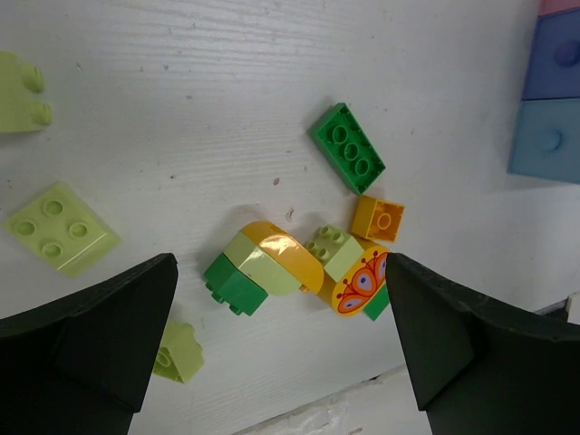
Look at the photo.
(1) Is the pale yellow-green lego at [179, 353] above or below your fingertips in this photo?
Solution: In the photo, the pale yellow-green lego at [179, 353] is below the fingertips.
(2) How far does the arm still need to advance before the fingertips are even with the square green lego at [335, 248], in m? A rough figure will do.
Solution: 0.06 m ahead.
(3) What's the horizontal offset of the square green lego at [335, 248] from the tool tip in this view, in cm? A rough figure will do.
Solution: From here, 4 cm to the right.
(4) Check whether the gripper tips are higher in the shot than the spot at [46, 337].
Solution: Yes.
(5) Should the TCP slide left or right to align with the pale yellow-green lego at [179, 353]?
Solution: Looks like left.
